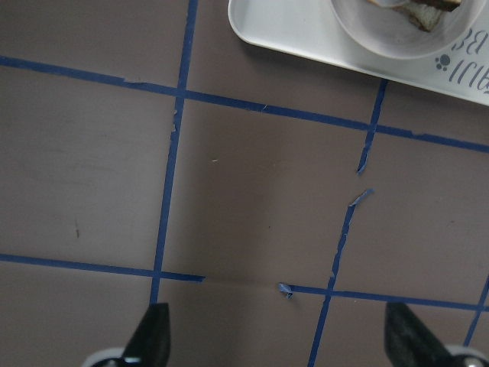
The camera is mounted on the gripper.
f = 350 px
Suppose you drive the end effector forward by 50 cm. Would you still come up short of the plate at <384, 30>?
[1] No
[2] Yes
1

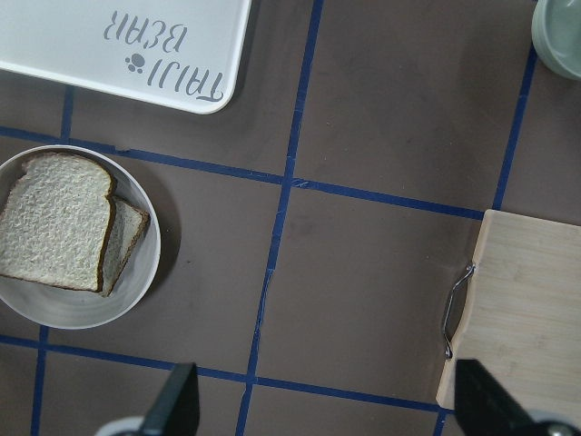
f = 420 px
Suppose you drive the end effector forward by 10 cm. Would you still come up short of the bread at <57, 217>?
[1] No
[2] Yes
2

